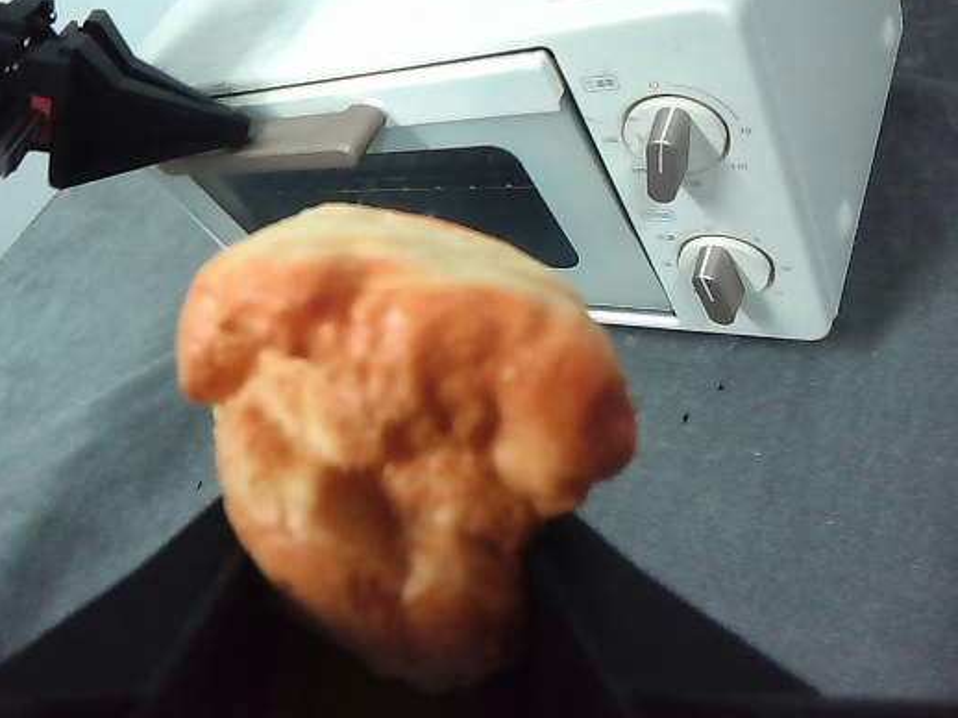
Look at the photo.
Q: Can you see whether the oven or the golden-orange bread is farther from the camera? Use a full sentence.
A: Looking at the oven and the golden-orange bread, the one further back is the oven.
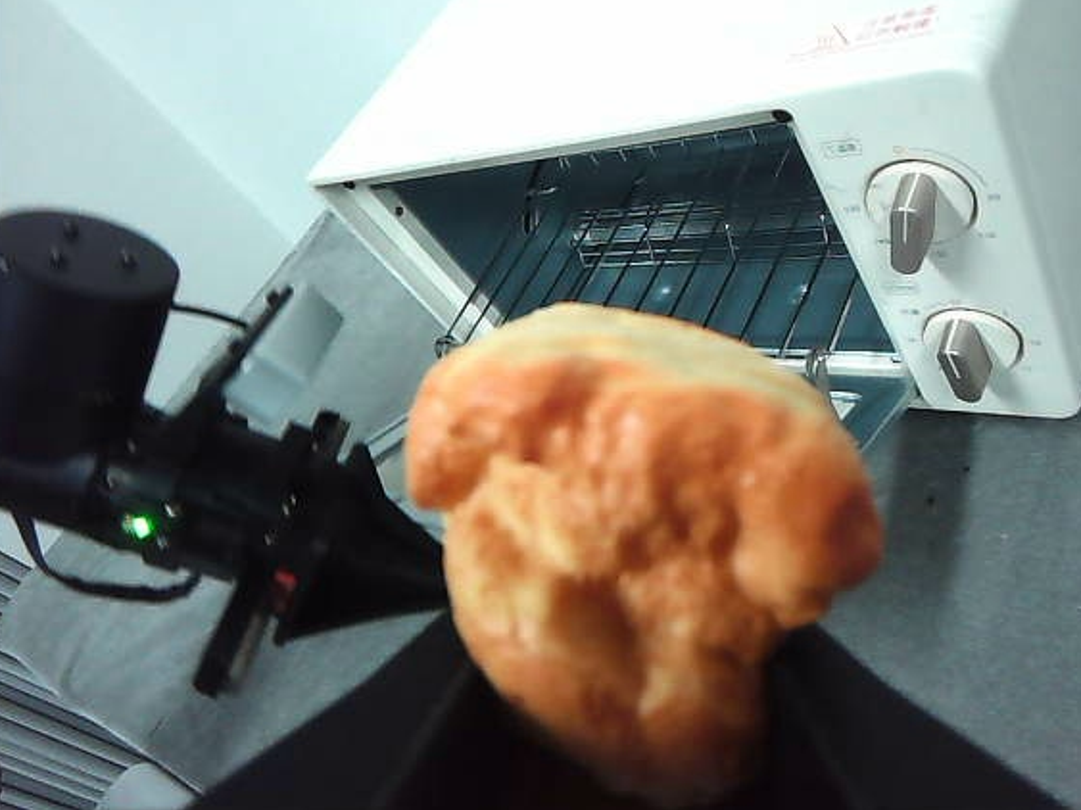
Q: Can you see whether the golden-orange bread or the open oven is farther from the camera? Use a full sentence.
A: Looking at the golden-orange bread and the open oven, the one further back is the open oven.
